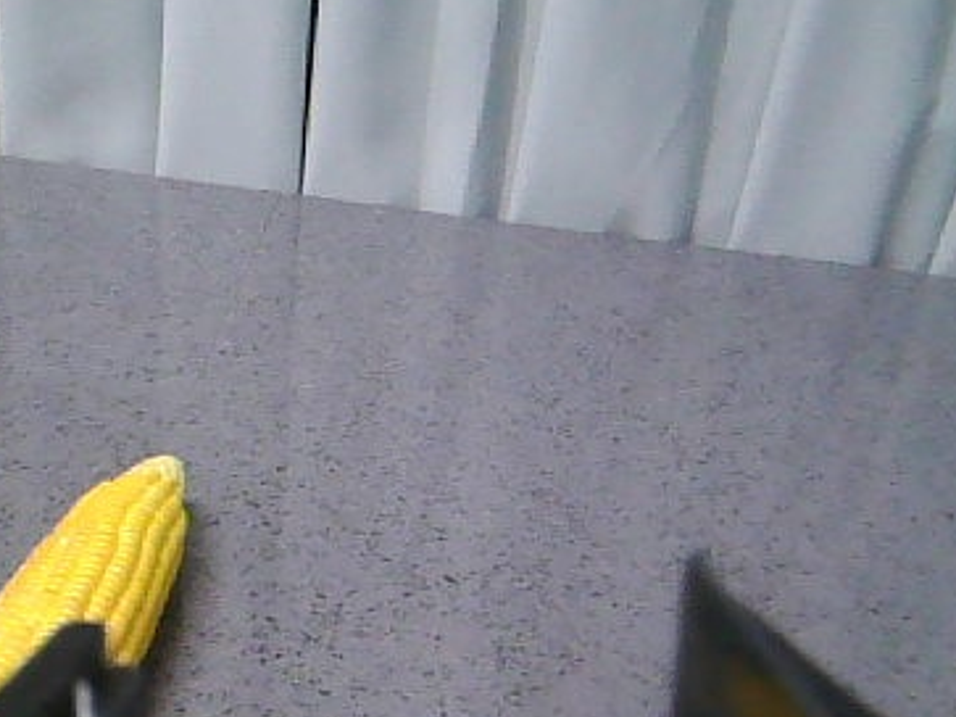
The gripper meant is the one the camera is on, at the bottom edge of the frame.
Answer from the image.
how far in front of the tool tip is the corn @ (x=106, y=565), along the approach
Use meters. 0.260 m
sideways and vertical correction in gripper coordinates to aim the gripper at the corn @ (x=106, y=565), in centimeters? left by 9.0 cm, then down by 13.6 cm
